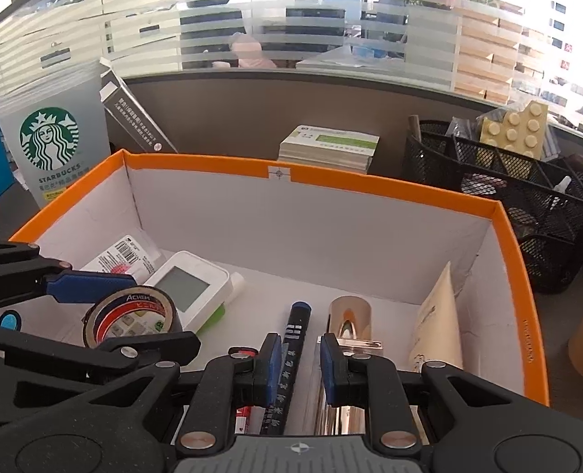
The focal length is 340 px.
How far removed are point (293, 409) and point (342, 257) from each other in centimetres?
11.0

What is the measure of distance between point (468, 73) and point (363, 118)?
4.86 inches

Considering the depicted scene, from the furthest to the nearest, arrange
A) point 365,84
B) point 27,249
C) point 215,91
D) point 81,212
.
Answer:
point 215,91
point 365,84
point 81,212
point 27,249

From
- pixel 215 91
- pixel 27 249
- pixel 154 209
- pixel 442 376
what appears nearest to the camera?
pixel 442 376

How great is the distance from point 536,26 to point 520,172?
0.512 ft

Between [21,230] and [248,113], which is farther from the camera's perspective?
[248,113]

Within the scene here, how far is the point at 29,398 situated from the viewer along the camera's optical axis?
0.067 metres

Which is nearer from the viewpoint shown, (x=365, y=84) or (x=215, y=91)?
(x=365, y=84)

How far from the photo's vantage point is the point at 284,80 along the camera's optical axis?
1.142ft

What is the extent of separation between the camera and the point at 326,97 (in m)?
0.343

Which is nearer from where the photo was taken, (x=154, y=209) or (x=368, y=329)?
(x=368, y=329)

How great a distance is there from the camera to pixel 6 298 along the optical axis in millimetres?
120

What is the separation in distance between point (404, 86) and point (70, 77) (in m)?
0.338

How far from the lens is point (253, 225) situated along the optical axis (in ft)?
0.816

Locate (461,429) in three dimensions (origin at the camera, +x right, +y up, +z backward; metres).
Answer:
(0.033, -0.037, -0.053)

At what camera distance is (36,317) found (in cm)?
18.3

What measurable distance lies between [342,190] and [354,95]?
0.174 meters

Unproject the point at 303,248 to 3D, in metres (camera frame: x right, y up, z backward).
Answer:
(0.008, -0.009, -0.247)

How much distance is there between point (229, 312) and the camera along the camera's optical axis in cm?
24.8

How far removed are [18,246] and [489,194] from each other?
12.66 inches

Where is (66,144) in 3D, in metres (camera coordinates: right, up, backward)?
(-0.239, 0.102, -0.298)

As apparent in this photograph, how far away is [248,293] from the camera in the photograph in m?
0.262

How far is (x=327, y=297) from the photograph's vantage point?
25.8 centimetres
